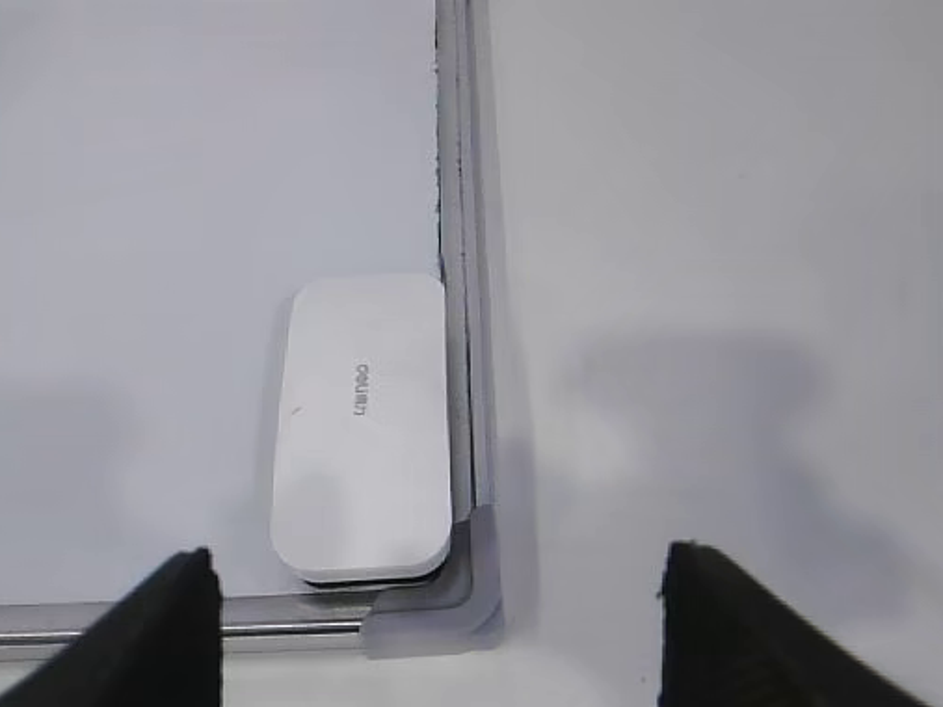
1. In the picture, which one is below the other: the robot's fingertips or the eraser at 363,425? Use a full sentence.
In the picture, the robot's fingertips are below the eraser at 363,425.
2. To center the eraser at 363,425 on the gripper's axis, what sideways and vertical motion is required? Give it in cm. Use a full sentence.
The sideways and vertical offset from the gripper's axis to the eraser at 363,425 is 2.2 cm to the left and 6.3 cm down.
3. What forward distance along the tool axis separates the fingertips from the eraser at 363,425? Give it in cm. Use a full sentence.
Counting only the direction the gripper points, the eraser at 363,425 is ahead of the jaw tips by 19.1 cm.
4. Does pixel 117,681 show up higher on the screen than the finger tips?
No.
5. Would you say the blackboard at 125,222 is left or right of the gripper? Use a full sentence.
To grasp the blackboard at 125,222, the jaws have to slide left.
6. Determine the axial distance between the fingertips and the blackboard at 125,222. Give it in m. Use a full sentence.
Counting only the direction the gripper points, the blackboard at 125,222 is ahead of the jaw tips by 0.347 m.
